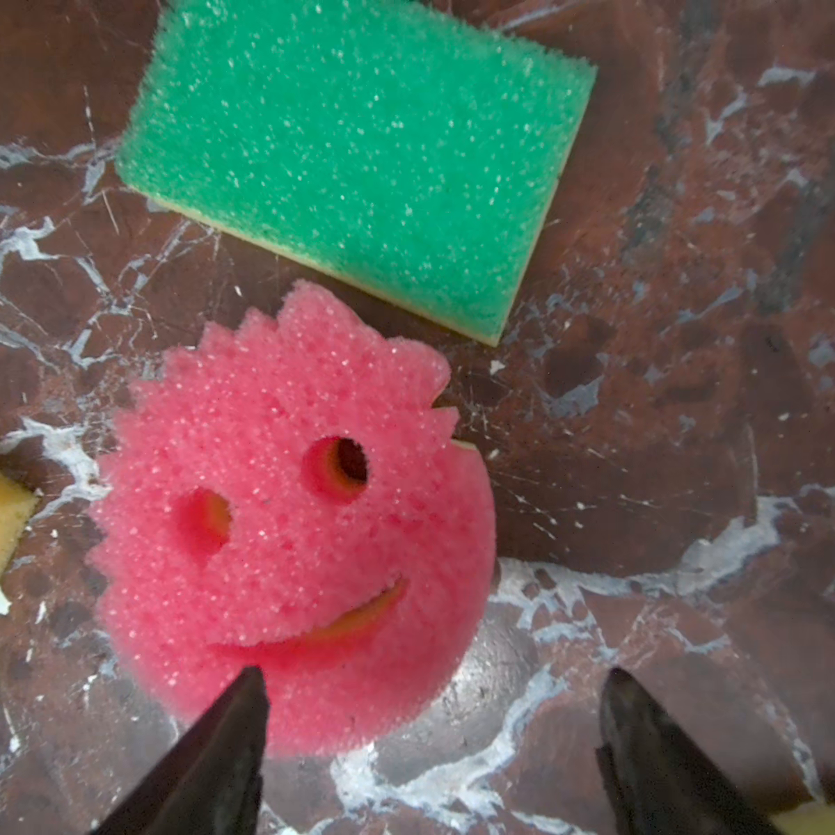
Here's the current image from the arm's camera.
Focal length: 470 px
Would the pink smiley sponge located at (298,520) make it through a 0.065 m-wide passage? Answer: No.
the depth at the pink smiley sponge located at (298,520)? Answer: 11.5 cm or so.
